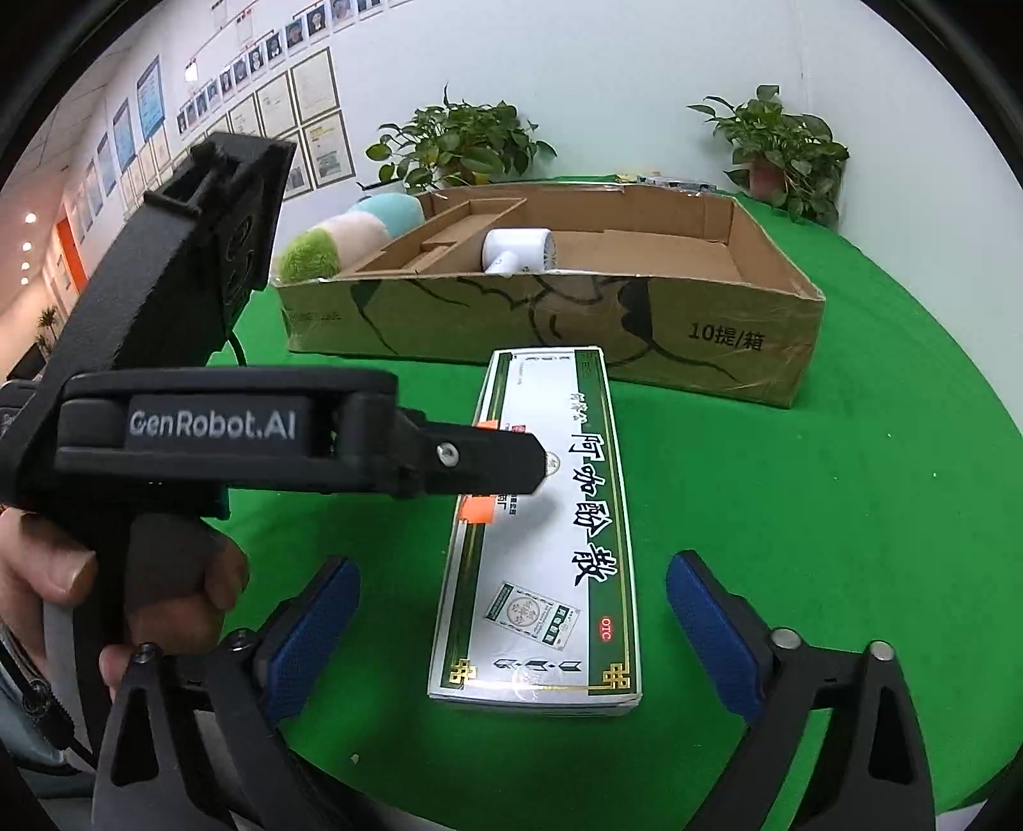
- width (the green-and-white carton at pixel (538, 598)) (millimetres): 66
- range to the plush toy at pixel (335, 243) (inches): 10.9
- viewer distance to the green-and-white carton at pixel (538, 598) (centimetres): 12.3
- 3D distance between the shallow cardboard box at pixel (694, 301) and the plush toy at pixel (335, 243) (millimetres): 279
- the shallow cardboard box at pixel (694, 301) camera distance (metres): 0.198
